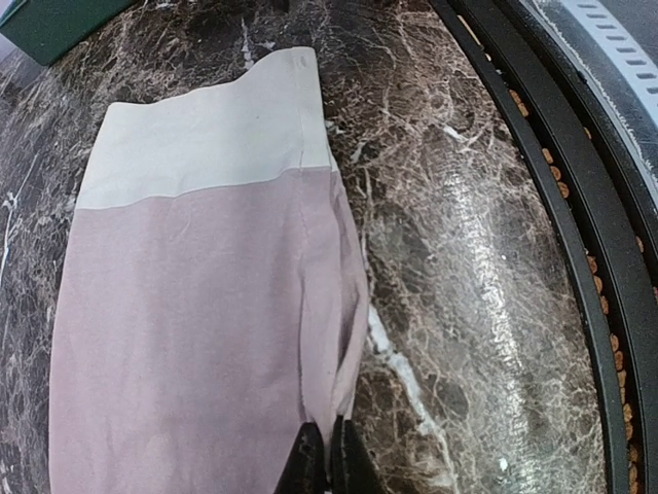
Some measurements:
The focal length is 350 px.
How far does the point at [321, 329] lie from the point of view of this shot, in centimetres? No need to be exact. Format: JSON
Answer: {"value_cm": 12}
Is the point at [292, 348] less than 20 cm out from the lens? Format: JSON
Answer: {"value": true}
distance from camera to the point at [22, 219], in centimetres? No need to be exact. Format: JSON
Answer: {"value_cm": 20}
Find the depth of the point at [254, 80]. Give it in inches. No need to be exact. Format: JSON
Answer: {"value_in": 7}
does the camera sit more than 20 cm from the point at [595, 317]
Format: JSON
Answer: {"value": false}
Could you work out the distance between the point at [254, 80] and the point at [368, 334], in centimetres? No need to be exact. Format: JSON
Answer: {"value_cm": 14}
